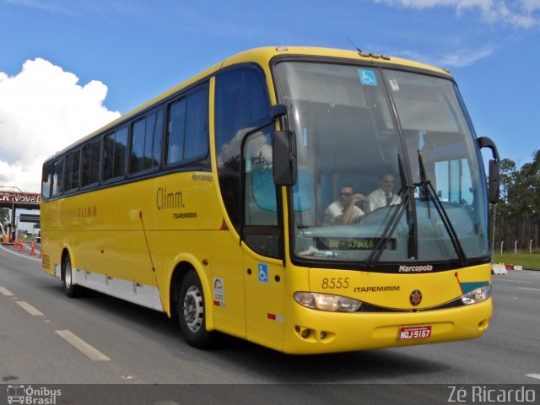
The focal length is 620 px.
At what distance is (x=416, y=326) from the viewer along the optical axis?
5871 mm

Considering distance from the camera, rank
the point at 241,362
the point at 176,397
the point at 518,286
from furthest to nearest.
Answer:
the point at 518,286, the point at 241,362, the point at 176,397

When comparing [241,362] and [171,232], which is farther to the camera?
[171,232]

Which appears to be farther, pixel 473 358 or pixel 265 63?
pixel 473 358

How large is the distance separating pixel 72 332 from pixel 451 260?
5489 millimetres

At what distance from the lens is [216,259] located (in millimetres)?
6957

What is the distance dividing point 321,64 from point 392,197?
5.01 ft

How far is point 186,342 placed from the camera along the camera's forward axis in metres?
7.77

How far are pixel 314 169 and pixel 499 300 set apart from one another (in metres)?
9.56

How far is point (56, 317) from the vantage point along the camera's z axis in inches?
404

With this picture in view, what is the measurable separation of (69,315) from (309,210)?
6369mm

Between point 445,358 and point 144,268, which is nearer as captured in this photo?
point 445,358

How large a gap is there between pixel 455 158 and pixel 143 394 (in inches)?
153

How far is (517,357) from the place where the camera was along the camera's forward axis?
746 centimetres

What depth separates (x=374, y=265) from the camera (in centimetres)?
570

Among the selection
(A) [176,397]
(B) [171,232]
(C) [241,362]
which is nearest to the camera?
(A) [176,397]

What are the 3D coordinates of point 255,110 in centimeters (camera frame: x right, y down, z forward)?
(-15, -94, 638)

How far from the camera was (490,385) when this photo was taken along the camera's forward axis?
6.04 meters

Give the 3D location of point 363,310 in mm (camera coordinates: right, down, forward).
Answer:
(849, 987, 5656)

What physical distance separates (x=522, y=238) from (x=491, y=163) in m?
61.4

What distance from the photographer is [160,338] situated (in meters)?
8.32

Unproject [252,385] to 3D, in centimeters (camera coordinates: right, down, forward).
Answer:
(-16, 173, 588)

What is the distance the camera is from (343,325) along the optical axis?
5.56 m
